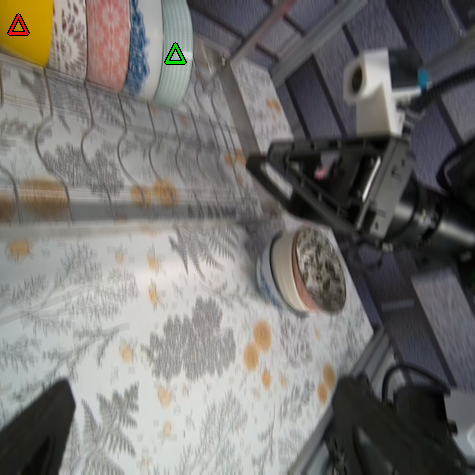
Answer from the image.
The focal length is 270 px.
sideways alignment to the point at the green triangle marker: Left by 26 mm
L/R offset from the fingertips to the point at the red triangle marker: Left by 141 mm
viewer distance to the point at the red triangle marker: 206 mm
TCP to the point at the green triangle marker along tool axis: 268 mm
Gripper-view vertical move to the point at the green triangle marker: Up
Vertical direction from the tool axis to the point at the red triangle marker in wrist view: Up
